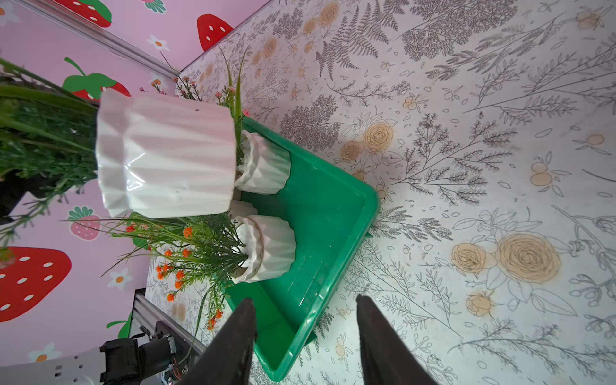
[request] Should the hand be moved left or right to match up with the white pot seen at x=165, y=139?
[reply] Left
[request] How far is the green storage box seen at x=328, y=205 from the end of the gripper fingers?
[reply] Roughly 227 millimeters
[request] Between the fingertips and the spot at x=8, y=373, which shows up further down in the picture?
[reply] The spot at x=8, y=373
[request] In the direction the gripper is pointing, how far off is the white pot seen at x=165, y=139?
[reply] Roughly 80 millimeters
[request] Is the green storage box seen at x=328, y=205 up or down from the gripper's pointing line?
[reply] Down
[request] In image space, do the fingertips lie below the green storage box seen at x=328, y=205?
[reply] Yes
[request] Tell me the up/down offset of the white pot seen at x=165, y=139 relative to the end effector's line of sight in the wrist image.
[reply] 51 millimeters up
